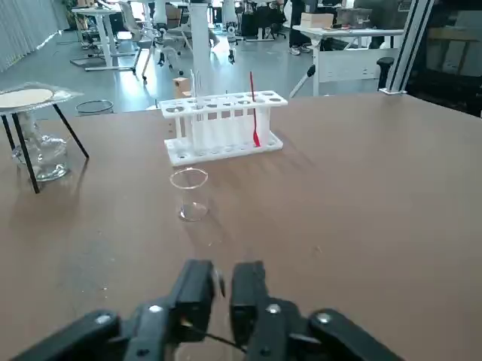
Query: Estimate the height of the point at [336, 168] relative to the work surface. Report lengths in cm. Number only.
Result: 0.0
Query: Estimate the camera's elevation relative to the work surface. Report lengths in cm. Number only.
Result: 26.9
